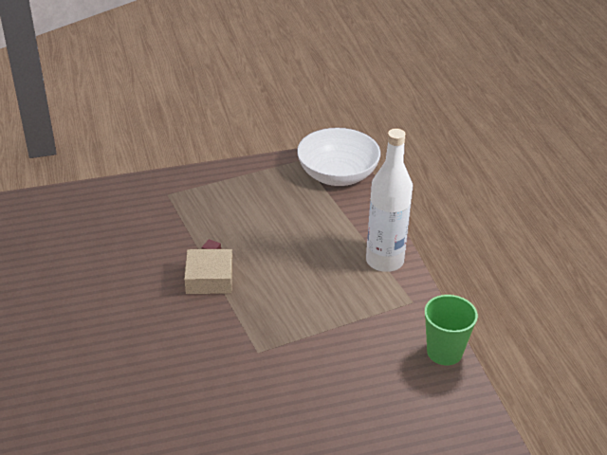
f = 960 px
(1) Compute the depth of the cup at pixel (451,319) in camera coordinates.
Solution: I'd say 5.7 feet.
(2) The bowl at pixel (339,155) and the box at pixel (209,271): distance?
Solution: Looks like 1.6 feet.
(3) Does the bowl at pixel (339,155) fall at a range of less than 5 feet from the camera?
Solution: No
